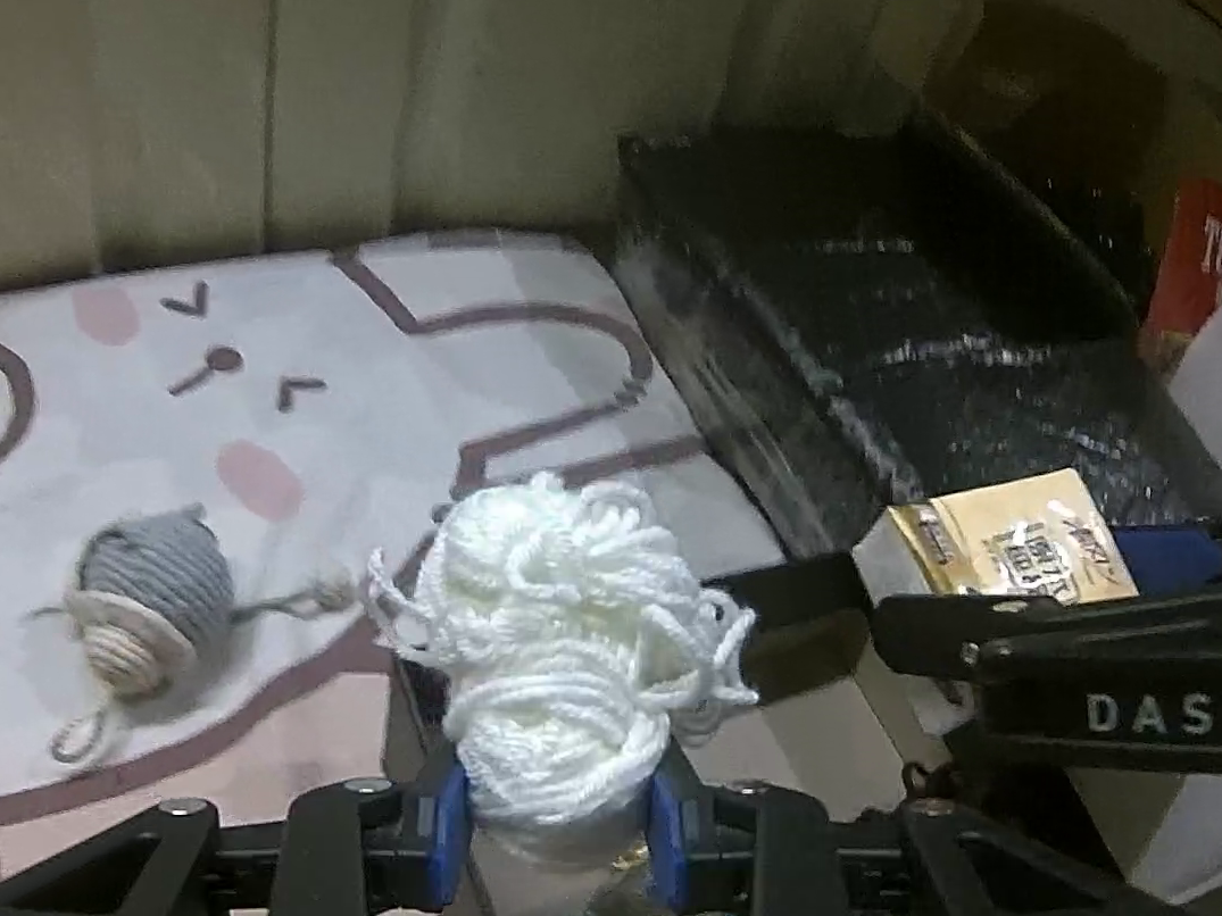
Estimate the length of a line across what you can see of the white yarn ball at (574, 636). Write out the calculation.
Actual size ≈ 5.3 cm
Edge pixels: (498, 487), (647, 779)
Size in the image = √((647 - 498)² + (779 - 487)²) = 328 px
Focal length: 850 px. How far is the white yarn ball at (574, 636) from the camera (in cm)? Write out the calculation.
Distance from the camera = focal length · actual size / size in the image = 850 · 5.3 / 328 = 13.7 cm
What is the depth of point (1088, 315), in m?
0.400
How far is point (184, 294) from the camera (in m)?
0.381
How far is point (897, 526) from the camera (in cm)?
18.5
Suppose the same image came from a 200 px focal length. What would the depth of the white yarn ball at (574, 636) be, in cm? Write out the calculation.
Distance from the camera = focal length · actual size / size in the image = 200 · 5.3 / 328 = 3.2 cm
